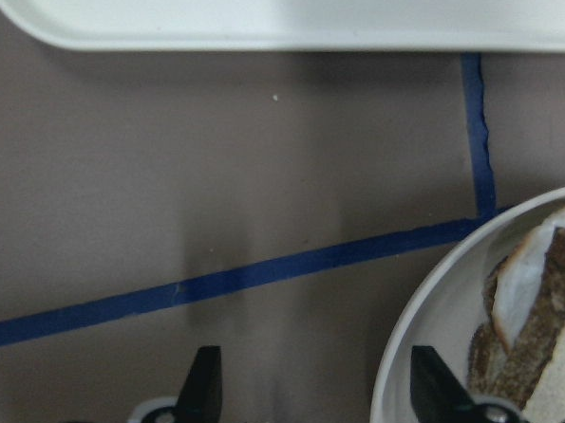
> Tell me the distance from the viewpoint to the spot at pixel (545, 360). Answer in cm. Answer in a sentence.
The spot at pixel (545, 360) has a depth from the camera of 16.0 cm.
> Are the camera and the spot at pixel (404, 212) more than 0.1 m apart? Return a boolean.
True
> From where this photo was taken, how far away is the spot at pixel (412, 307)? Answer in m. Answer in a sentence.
The spot at pixel (412, 307) has a depth from the camera of 0.166 m.
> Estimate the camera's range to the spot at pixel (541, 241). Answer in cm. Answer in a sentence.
The distance from the camera to the spot at pixel (541, 241) is 17.5 cm.
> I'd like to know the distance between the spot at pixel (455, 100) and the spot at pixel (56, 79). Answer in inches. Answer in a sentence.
The vector from the spot at pixel (455, 100) to the spot at pixel (56, 79) has a length of 6.4 in.
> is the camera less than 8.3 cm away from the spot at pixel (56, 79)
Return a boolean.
False
